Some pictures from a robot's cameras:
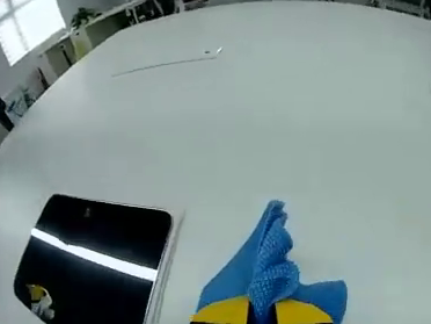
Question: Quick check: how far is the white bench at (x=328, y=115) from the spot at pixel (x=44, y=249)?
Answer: 39.9 cm

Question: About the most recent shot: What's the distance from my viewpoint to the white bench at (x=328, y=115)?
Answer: 28.0 cm

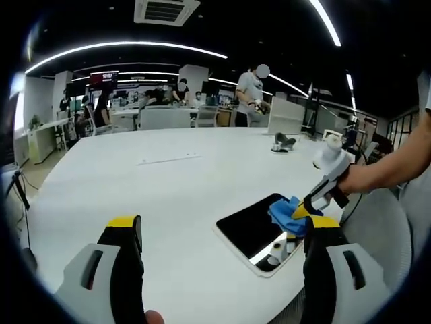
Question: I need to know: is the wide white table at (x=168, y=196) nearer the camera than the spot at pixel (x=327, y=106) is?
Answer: Yes

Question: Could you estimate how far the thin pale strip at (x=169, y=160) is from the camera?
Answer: 58.6 cm

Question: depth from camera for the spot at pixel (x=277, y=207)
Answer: 32.0 cm

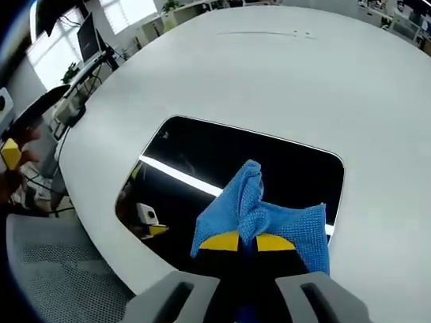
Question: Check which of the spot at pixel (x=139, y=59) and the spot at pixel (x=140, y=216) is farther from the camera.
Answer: The spot at pixel (x=139, y=59)

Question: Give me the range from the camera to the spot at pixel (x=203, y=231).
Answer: 12.2 cm

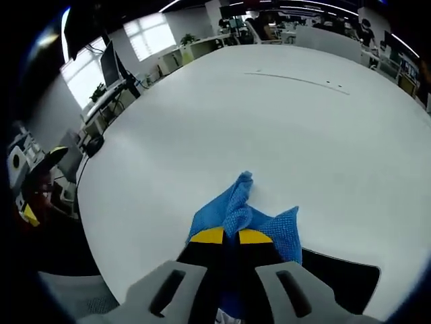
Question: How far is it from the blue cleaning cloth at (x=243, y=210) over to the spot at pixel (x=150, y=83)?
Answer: 471.8 cm

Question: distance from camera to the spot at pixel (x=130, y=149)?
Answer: 27.0 cm

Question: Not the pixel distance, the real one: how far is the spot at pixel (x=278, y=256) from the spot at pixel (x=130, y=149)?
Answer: 32.6 cm

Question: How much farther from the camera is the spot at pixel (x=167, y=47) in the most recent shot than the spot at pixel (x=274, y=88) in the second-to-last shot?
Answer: 291.9 cm

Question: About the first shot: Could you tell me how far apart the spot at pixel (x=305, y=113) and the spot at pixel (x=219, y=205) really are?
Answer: 16.5 cm

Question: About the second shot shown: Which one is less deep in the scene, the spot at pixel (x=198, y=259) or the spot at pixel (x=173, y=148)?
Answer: The spot at pixel (x=198, y=259)

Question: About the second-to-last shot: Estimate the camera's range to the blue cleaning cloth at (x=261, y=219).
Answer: 9.6 cm

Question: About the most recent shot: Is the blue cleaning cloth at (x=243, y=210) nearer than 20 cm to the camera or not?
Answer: Yes

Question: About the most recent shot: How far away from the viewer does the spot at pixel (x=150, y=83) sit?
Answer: 344.4 cm

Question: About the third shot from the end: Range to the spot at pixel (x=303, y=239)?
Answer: 24.2 cm

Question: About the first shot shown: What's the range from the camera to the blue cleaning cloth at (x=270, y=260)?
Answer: 9.6 cm

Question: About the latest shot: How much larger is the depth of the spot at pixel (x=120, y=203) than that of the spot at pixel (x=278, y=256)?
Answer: 12.6 cm

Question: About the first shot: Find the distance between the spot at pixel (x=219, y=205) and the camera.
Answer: 22.6 cm

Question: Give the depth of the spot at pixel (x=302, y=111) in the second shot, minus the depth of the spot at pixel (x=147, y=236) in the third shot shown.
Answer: 136.5 cm

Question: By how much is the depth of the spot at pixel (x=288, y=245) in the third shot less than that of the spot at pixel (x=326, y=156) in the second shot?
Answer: 14.6 cm

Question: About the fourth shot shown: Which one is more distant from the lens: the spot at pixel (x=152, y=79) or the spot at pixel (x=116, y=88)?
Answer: The spot at pixel (x=152, y=79)

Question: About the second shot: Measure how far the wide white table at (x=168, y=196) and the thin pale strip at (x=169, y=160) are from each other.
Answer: 25.5 cm

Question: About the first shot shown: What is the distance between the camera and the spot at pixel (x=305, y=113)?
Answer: 29.2 cm

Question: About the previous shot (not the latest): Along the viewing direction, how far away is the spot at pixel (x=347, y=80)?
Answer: 18.1 cm

